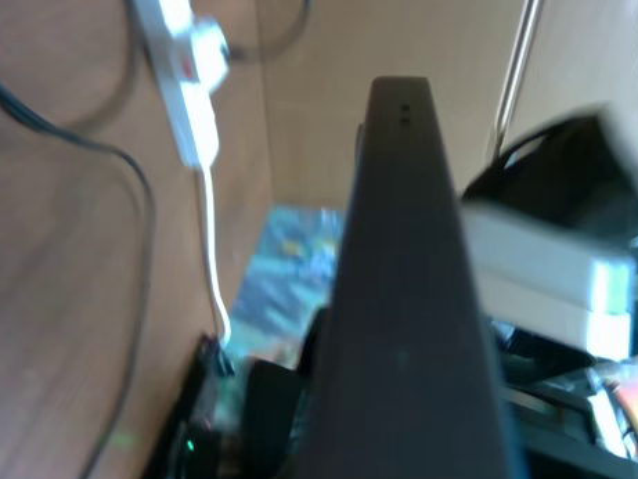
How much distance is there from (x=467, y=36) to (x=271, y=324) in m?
0.86

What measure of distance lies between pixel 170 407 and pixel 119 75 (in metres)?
0.36

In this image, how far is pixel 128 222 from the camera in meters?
0.42

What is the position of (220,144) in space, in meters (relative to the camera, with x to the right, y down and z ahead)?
(-0.132, -0.129, 0.629)

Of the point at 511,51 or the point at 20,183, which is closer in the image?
the point at 20,183

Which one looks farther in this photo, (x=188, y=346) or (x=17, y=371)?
(x=188, y=346)

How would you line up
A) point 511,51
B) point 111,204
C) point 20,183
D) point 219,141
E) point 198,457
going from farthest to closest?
point 511,51 → point 219,141 → point 198,457 → point 111,204 → point 20,183

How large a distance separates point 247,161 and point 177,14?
0.34 meters

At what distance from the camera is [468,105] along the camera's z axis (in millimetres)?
770

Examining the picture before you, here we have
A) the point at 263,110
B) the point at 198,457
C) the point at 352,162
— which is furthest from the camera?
the point at 352,162

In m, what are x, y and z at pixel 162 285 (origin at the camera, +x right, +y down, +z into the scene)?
(-0.163, 0.049, 0.493)

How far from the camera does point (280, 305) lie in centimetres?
119.9

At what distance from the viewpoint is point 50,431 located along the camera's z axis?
33.9cm

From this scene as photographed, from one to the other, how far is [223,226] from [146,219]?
0.694ft

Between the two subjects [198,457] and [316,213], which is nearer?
[198,457]

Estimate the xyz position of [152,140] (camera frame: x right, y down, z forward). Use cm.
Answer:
(-15.8, -9.5, 45.0)

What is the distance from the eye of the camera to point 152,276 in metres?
0.47

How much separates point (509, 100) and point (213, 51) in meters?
0.54

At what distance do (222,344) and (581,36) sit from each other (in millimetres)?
733

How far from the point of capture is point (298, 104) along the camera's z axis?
2.686 feet

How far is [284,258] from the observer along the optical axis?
1093 mm

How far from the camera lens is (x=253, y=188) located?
2.606 feet

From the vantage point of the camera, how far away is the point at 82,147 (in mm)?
350
